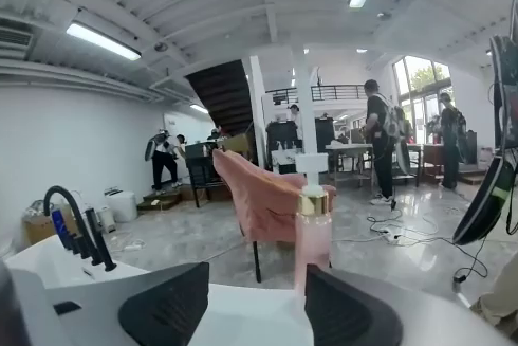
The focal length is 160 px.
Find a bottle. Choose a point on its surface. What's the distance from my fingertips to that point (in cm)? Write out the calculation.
Where the fingertips would meet: at (247, 263), depth ≈ 10.7 cm
Bottle: at (314, 219), depth ≈ 17.8 cm
Ahead = object depth - fingertip depth = 17.8 - 10.7 = 7.1 cm
Right of the fingertips ≈ 7.4 cm
Down from the fingertips ≈ -1.6 cm
Total distance = sqrt(ahead^2 + right^2 + down^2) = sqrt(7.1^2 + 7.4^2 + (-1.6)^2) = 10.4 cm
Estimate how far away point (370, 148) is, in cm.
234.6
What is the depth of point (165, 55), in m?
2.270
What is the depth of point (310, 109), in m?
2.443
